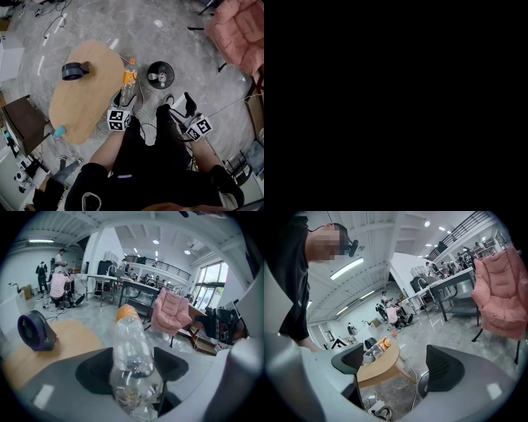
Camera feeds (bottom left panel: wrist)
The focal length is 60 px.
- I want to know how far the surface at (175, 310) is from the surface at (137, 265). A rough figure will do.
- Best guess: 689 centimeters.
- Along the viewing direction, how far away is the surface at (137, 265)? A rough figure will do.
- It's about 538 centimeters away.
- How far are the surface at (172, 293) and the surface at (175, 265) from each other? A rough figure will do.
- I get 646 centimeters.
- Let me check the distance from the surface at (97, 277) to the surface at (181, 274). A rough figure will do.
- Close to 732 centimeters.
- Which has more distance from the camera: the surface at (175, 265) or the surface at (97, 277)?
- The more distant is the surface at (175, 265).
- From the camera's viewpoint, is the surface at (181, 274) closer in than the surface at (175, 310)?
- No.
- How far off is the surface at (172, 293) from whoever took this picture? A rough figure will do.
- It's 113 centimeters away.
